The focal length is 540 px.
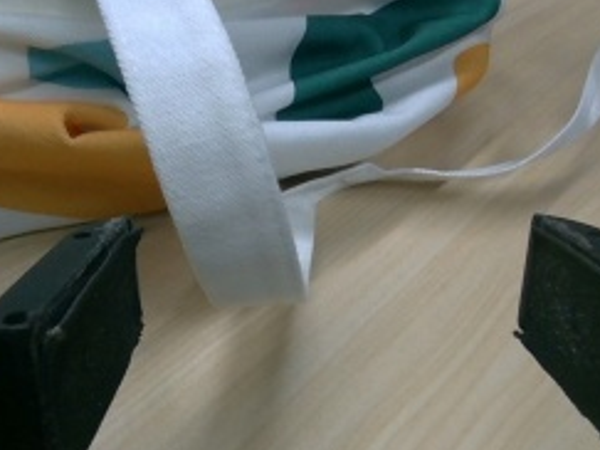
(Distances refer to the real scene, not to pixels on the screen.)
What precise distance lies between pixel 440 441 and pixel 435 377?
0.074 ft

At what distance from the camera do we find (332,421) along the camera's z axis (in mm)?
176

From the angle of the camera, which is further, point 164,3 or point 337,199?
point 337,199

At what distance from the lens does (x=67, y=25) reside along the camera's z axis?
14.9cm

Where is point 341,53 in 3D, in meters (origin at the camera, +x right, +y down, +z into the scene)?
(0.016, -0.066, 0.205)

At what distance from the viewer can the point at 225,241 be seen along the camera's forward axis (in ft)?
0.390

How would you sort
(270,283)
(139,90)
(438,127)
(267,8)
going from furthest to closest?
(438,127)
(267,8)
(270,283)
(139,90)

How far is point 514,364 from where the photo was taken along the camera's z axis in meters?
0.203

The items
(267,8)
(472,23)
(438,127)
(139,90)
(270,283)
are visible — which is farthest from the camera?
(438,127)

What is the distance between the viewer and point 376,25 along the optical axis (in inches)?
8.44

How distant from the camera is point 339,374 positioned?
18.7 centimetres

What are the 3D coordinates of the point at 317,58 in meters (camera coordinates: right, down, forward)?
(0.006, -0.063, 0.200)

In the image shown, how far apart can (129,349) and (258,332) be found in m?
0.102

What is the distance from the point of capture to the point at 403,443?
176 millimetres

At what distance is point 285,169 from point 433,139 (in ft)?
0.392

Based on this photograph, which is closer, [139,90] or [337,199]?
[139,90]

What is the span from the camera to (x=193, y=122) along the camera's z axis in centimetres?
10.8

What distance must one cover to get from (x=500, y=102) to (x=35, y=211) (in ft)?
0.860

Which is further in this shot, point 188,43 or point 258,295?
point 258,295

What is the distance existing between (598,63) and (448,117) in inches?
3.06

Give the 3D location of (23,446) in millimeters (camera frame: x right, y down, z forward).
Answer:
(-35, 28, 67)

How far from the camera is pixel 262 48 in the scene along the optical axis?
0.187 metres

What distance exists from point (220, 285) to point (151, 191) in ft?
0.231
